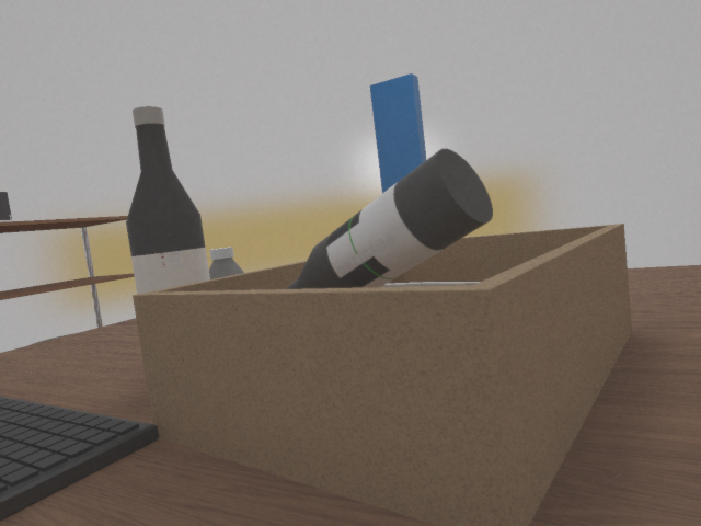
**Depth check: which is nearer the camera, the spot at pixel x=424, y=152 or the bottle at x=401, y=227?**
the bottle at x=401, y=227

**What's the depth to the spot at pixel x=562, y=467?**
about 0.280 metres

**please estimate depth for the spot at pixel x=342, y=255**
about 0.368 metres

